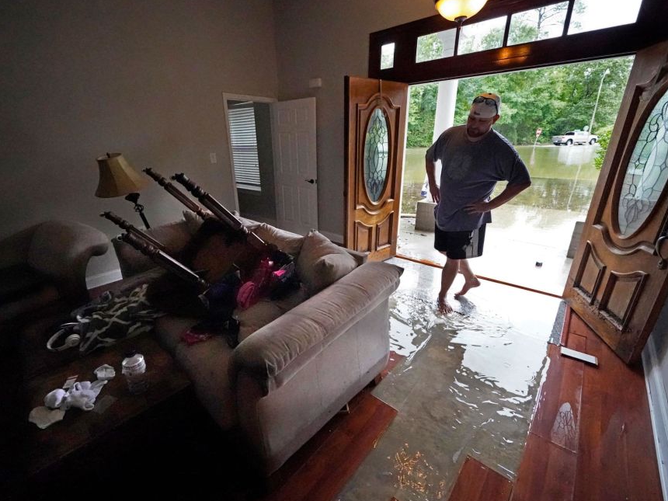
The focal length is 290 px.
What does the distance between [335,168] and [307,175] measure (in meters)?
0.42

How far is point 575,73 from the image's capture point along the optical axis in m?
6.08

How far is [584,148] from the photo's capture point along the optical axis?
19.6 feet

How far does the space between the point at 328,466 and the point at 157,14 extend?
3938 millimetres

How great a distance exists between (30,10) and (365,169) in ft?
9.93

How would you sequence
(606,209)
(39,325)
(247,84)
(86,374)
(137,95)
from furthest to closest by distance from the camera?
(247,84) > (137,95) > (606,209) > (39,325) > (86,374)

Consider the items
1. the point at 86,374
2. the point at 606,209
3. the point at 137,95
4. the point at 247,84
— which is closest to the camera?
the point at 86,374

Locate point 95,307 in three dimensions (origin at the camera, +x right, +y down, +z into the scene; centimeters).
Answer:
(-135, 32, 155)

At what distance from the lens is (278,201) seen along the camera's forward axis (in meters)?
4.31

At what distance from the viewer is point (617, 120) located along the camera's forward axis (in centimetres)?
213

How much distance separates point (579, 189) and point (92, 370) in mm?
7361

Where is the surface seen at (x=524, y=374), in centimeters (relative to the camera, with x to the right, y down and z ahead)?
(112, 73, 181)

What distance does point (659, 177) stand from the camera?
1775 mm

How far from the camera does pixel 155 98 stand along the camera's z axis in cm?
285

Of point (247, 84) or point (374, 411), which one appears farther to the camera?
point (247, 84)

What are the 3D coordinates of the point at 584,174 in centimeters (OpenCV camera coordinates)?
(470, -146, 578)

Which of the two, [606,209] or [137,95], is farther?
[137,95]

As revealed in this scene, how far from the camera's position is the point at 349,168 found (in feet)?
9.00

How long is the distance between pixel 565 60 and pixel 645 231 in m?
1.29

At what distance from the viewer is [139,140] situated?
2.83 m

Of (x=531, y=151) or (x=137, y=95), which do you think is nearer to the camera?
(x=137, y=95)

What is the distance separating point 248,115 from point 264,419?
15.1 ft

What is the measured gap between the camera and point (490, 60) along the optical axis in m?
2.35
